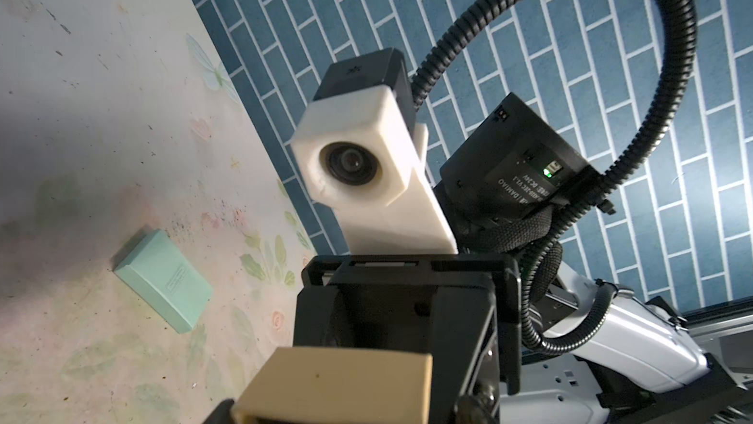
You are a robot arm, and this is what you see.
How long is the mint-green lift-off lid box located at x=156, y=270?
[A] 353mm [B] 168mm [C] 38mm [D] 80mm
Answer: D
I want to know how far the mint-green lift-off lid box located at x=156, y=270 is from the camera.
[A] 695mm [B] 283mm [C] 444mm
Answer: B
